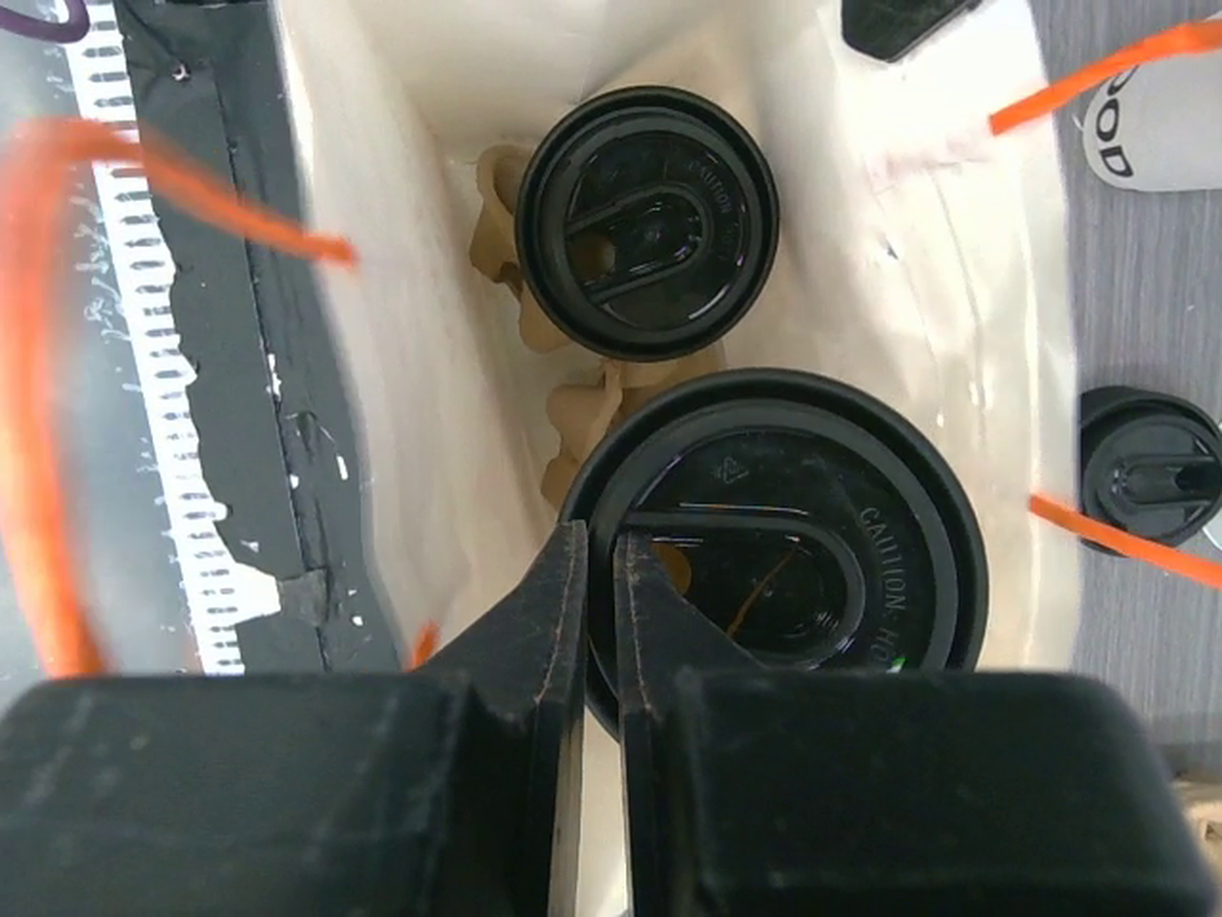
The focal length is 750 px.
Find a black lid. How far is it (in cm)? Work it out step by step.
Position in the image: (646, 199)
Opposite edges: (551, 319), (742, 128)
Size in pixels = √((742 - 551)² + (319 - 128)²) = 270 px
Physical size ≈ 8.1 cm
Depth = focal length · physical size / size in pixels = 750 · 8.1 / 270 = 22.5 cm
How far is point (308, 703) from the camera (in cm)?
3.4
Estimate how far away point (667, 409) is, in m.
0.151
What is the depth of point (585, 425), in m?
0.308
